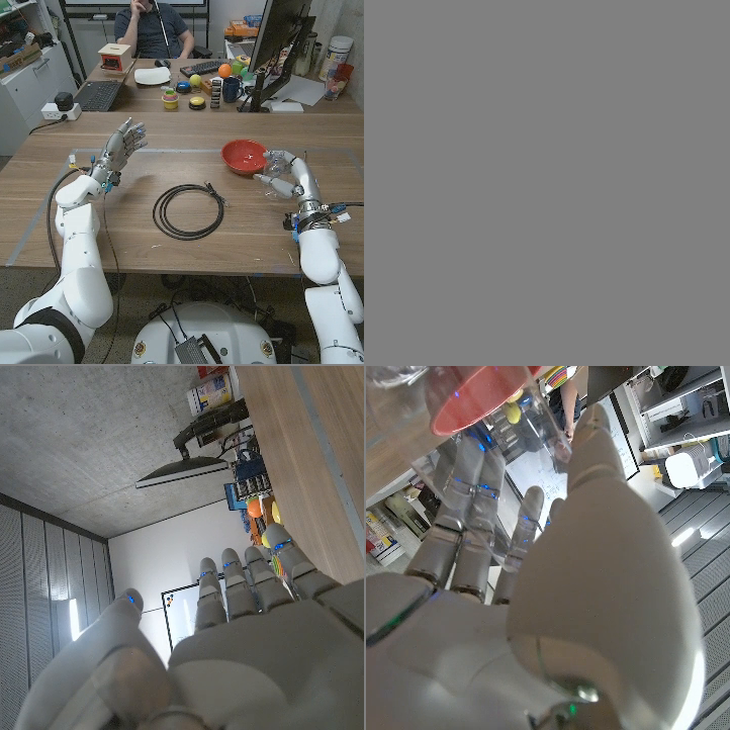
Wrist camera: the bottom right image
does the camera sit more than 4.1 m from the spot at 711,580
no
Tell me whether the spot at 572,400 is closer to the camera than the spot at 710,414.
yes
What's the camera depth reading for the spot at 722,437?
About 1.90 m from the camera.
